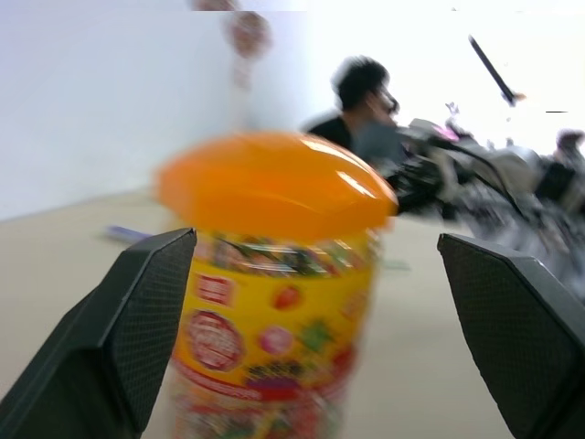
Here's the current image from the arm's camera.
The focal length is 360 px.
Seen from the camera, pixel <242, 382> lies at a depth of 7.1 in.
The distance from pixel <242, 382> to pixel <336, 393> is 2.0 in.
The distance from pixel <292, 251> to pixel <560, 418> is 4.3 in.
Ranking pixel <560, 418> and pixel <292, 251> by depth, the farther comes out as pixel <292, 251>.
Between pixel <271, 402> and pixel <284, 236>, the distance is 3.6 in.
The estimated depth of pixel <336, 393> from the camera is 7.6 in.
Looking through the camera, pixel <271, 402> is about 7.2 in away.
